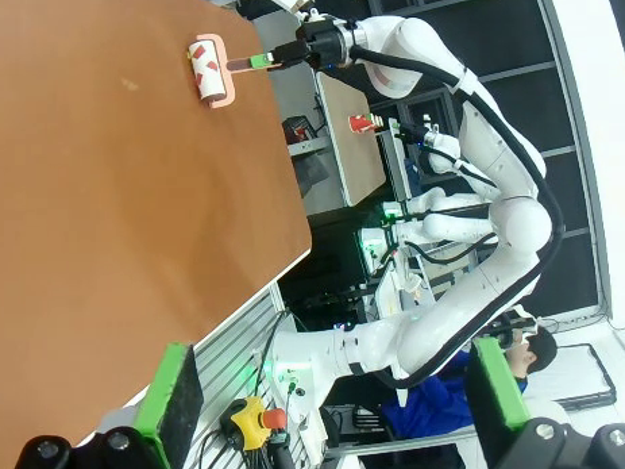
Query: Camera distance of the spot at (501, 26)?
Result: ~127.3 inches.
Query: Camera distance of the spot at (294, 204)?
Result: ~45.8 inches.
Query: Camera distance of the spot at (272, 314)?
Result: ~43.7 inches.
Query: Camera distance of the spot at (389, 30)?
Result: ~33.8 inches.
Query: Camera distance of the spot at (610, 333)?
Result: ~135.6 inches.
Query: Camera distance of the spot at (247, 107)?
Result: ~39.9 inches.
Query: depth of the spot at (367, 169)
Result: ~96.4 inches.
